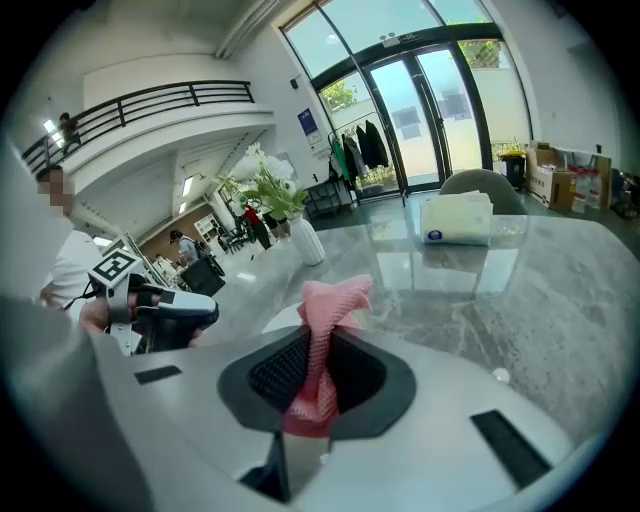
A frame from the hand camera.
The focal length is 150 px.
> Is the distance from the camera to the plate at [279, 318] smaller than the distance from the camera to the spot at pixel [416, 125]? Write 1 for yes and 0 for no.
1
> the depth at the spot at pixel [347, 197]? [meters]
approx. 2.913 m
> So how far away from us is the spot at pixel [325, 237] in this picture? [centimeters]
approx. 50.3 cm
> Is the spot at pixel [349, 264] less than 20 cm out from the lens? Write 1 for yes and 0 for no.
0
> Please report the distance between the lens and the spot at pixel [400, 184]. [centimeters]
approx. 234.9 cm
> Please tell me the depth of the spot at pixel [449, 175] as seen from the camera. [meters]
approx. 1.916 m
